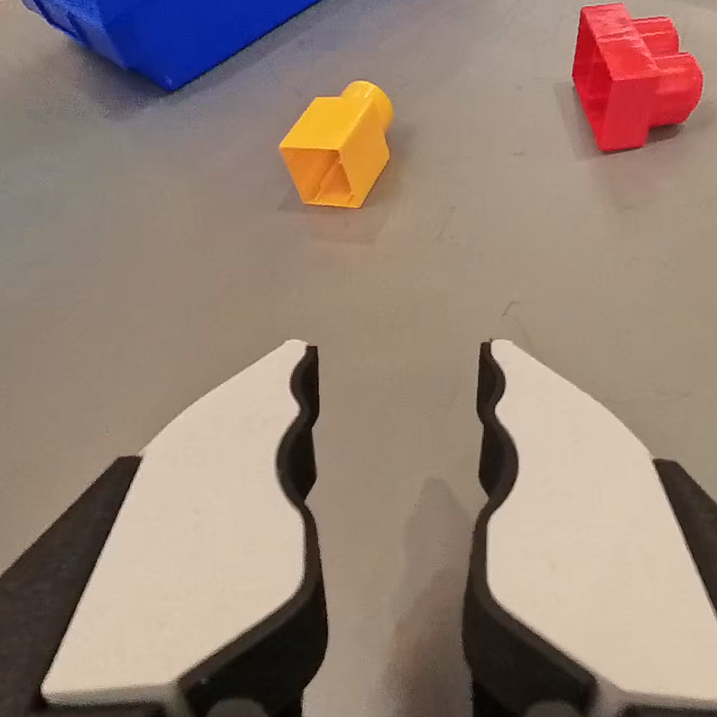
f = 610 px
more distant: point (533, 349) or point (175, 461) ... Point (533, 349).
deeper of point (376, 73) and point (387, 465) ... Point (376, 73).
far object point (648, 215) vs point (145, 113) ... Point (145, 113).
point (428, 431) camera distance ... 7.8 inches.
point (428, 431) ↔ point (648, 215) distance ... 4.9 inches.
point (387, 465) / point (175, 461) distance ... 4.4 inches.
